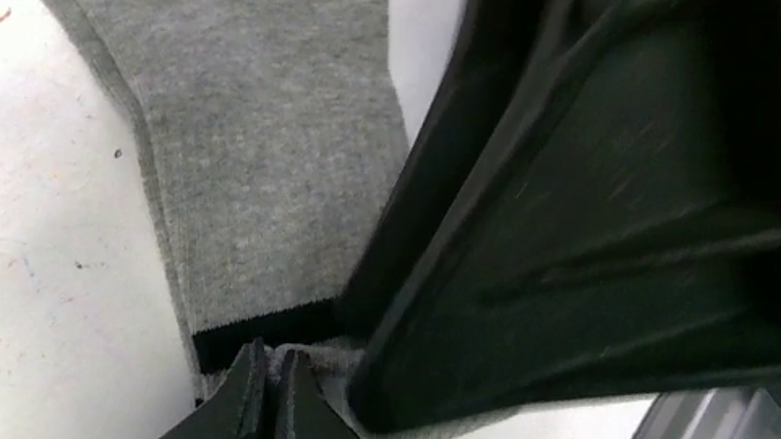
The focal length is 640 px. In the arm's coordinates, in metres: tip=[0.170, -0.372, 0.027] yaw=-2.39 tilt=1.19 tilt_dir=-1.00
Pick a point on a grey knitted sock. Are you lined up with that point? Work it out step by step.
Grey knitted sock: at (227, 15)
Going straight down, the gripper lands at: (280, 362)
Error right in the picture ≈ -0.013 m
Error up in the picture ≈ 0.100 m
Picture right, in the arm's axes = (cos(yaw), sin(yaw)) = (cos(-2.39), sin(-2.39)) = (-0.731, -0.683)
Picture up, in the arm's axes = (-sin(yaw), cos(yaw)) = (0.683, -0.731)
Move = error right × picture right + error up × picture up = -0.013 × (-0.731, -0.683) + 0.100 × (0.683, -0.731) = (0.078, -0.064) m
Goal = tip + move = (0.170, -0.372) + (0.078, -0.064) = (0.248, -0.436) m
Length of the move = √(0.078² + (-0.064)²) = 0.101 m
Lined up (within 0.02 m)? 0.101 ≥ 0.02, so no
